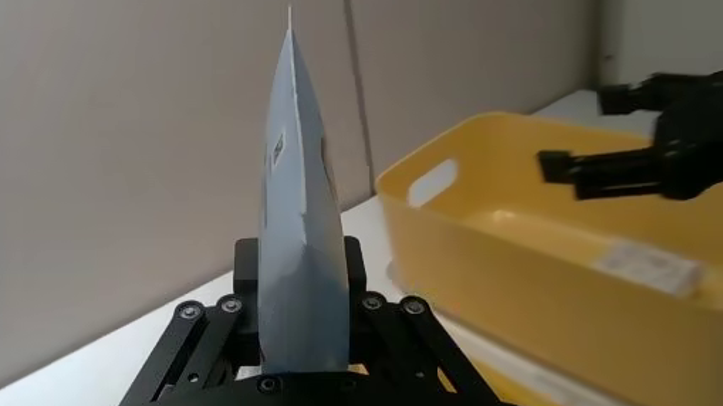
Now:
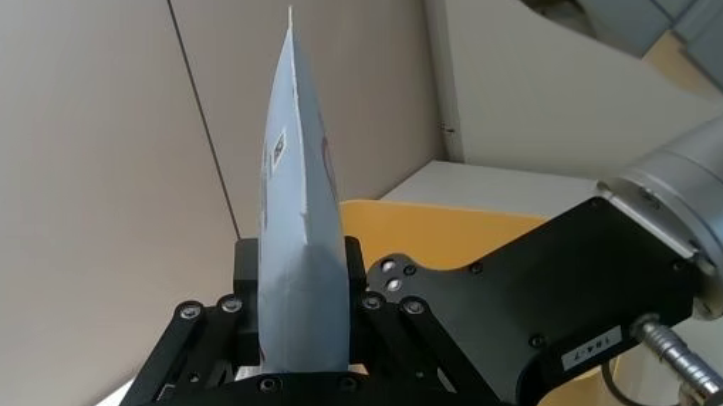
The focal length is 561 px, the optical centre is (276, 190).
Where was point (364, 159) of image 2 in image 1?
[506, 78]
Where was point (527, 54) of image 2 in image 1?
out of view
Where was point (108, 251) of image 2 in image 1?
[244, 137]
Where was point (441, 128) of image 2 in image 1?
[596, 54]
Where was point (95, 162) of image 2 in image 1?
[241, 47]
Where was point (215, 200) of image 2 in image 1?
[348, 101]
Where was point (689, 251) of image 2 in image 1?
out of view
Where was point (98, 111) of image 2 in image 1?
out of view
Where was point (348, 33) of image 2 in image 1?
out of view
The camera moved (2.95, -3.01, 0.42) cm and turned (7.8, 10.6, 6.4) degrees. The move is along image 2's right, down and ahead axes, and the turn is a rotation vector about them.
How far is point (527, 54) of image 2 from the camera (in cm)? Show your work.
Same point in image 1: out of view, so can't triangulate
Estimated depth ≈ 85.3 cm
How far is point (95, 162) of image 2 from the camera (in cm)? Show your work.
Same point in image 1: (241, 47)
Lens distortion: small
Corrected for the turn = (241, 47) rotated by (-7.8, -10.6, -6.4) degrees = (125, 134)
Shift in x = 125 - 95 = 30 px
Pixels from centre = 125 - 276 = -151 px
Depth = (focal length * move right - pixels from centre * move ahead) / shift = (561 * 2.95 - (-151) * 0.42) / 30 = (1654.95 - (-63.42)) / 30 = 1718.37 / 30 = 57.3 cm
